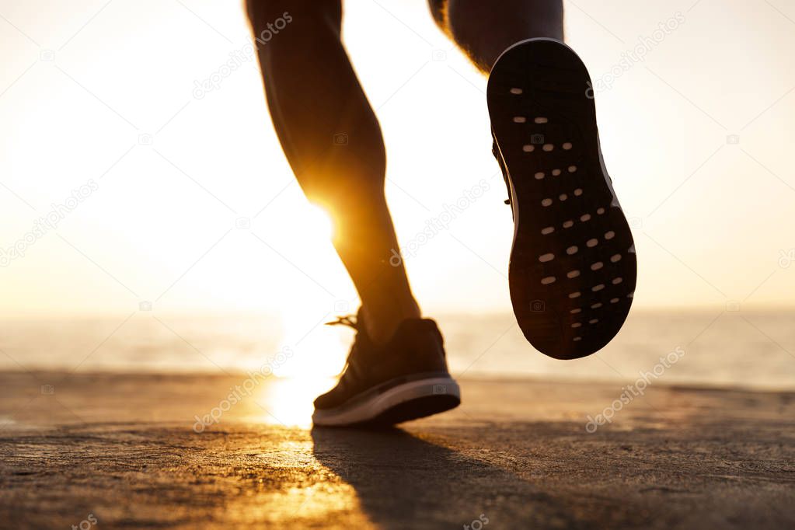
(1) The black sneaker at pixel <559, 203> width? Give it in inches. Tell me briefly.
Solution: I'd say 3.5 inches.
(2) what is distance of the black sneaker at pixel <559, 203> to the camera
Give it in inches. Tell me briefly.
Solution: Maybe 38.1 inches.
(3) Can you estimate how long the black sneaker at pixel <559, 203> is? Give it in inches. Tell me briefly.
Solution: It comes to about 11.2 inches.
